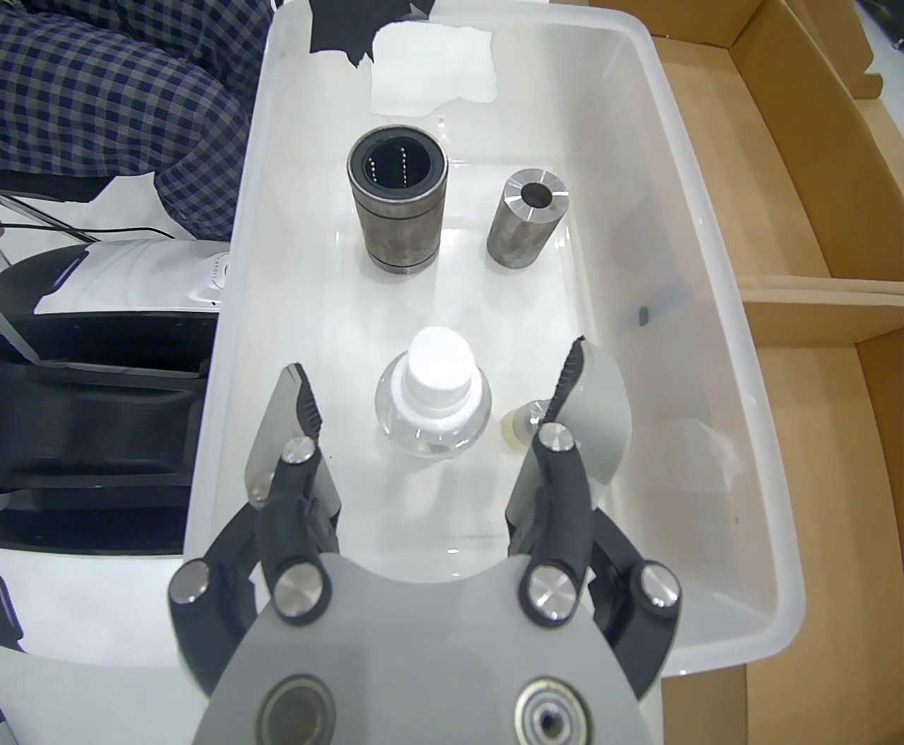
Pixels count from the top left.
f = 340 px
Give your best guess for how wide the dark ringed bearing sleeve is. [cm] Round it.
roughly 5cm
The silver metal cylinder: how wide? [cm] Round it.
roughly 4cm
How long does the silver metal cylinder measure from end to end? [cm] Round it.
roughly 6cm
